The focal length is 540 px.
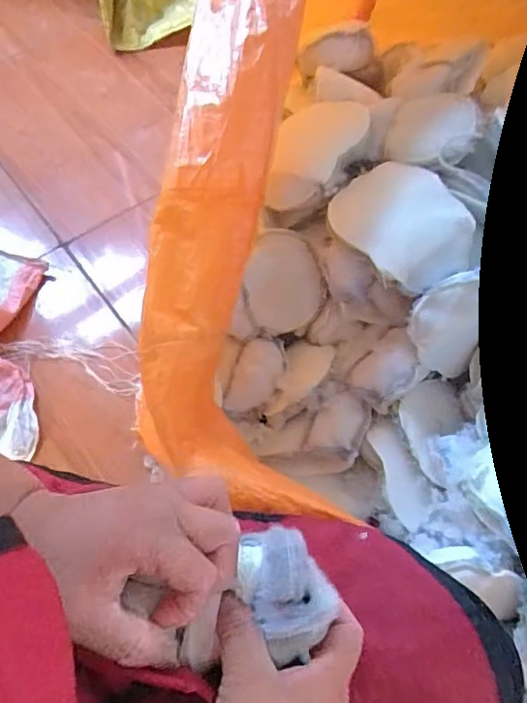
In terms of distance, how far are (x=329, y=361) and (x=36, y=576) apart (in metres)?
0.562

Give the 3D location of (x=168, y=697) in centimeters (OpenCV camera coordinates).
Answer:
(-5.4, 19.5, 30.7)

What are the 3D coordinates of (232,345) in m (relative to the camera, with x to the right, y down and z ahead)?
(-0.045, -0.009, 0.785)

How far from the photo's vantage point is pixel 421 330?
64.5 centimetres

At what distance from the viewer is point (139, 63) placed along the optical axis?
4.155 feet

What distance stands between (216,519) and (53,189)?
1.030 metres

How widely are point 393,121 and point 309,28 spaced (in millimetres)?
236

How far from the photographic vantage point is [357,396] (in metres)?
0.723

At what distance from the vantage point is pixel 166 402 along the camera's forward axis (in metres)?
0.537

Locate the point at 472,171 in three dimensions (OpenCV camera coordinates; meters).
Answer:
(0.266, -0.229, 0.695)

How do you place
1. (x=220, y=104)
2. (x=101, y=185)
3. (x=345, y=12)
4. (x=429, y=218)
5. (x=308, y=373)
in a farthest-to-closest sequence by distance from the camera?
1. (x=101, y=185)
2. (x=345, y=12)
3. (x=308, y=373)
4. (x=429, y=218)
5. (x=220, y=104)

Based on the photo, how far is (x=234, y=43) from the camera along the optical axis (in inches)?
22.35

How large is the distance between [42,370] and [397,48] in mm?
802

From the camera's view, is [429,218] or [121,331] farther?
[121,331]

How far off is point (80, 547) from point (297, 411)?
0.491m

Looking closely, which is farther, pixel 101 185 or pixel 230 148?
pixel 101 185

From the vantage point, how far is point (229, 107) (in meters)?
0.554

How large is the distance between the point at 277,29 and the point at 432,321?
355 millimetres

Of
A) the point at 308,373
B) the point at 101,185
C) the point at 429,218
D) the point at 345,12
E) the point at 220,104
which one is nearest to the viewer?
the point at 220,104

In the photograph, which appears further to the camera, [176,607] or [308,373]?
[308,373]

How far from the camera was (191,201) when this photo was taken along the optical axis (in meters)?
0.540

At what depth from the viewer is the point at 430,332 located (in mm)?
638

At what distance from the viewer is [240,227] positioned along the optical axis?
58.2cm
